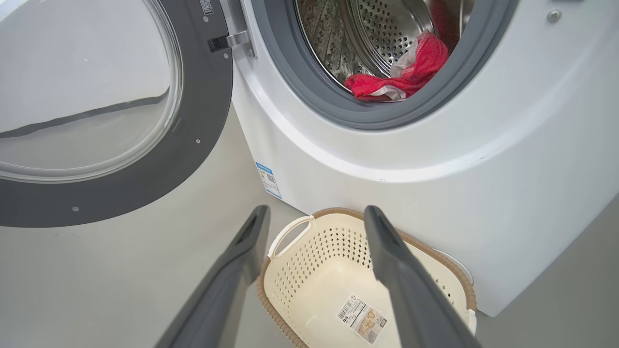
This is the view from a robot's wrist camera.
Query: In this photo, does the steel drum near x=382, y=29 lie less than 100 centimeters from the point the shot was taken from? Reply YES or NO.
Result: YES.
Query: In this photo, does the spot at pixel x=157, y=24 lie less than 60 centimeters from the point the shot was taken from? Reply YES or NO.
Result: YES.
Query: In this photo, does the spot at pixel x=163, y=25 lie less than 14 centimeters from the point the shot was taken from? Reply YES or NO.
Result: NO.
